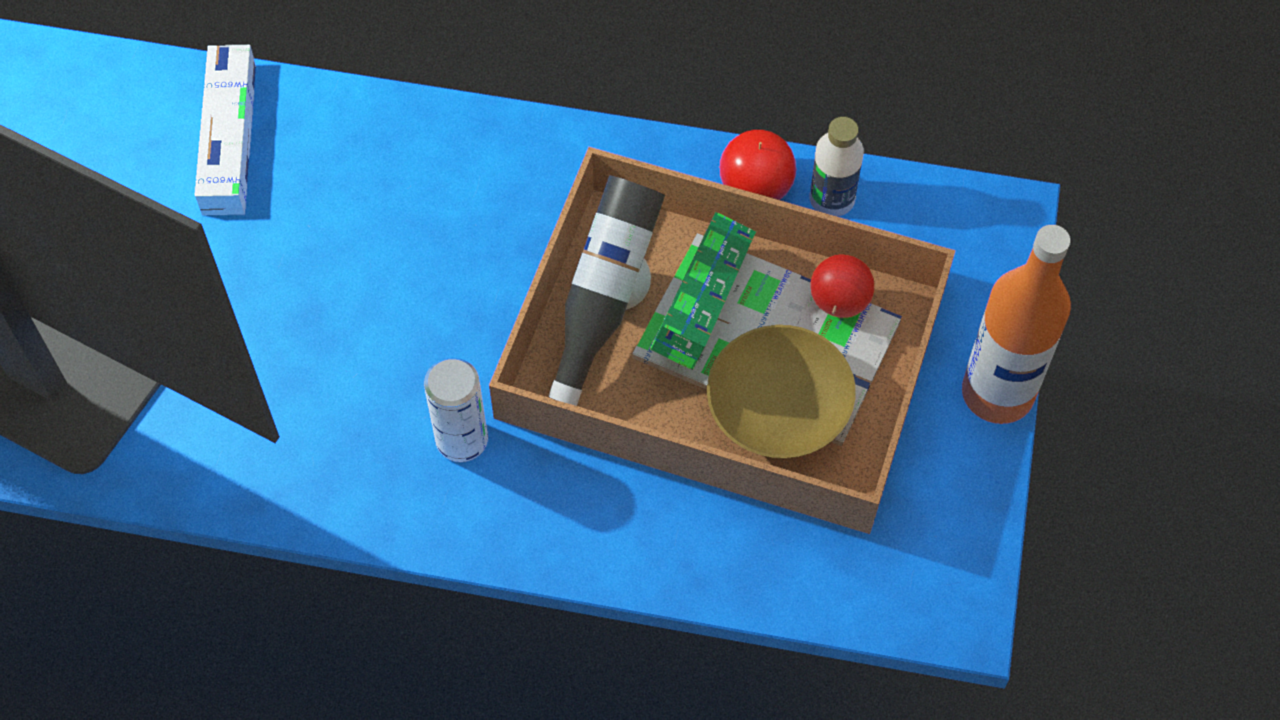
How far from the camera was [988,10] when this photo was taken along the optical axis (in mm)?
3066

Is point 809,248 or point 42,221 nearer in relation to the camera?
point 42,221

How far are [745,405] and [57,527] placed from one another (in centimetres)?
111.5

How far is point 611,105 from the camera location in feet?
9.779

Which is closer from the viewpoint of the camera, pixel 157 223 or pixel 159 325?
pixel 157 223

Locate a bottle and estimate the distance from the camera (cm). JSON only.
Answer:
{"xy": [1019, 333], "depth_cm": 185.8}

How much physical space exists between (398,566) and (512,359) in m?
0.237

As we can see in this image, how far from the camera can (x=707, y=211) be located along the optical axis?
83.13 inches

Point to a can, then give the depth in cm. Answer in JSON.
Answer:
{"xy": [456, 409], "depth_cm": 189.1}

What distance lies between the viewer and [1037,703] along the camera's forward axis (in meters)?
2.546

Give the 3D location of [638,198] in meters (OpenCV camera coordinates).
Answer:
(-0.001, -0.161, 1.965)

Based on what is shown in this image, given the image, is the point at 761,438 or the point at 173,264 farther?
the point at 761,438

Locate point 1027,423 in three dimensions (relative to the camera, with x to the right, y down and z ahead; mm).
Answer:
(397, 65, 2022)

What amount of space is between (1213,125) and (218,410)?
172.6cm

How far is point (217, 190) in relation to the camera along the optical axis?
210.4 cm

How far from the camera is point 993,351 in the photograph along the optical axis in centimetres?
191.1

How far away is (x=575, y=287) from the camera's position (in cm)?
198.1

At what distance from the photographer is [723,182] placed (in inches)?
83.27

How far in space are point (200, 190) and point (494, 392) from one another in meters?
0.411
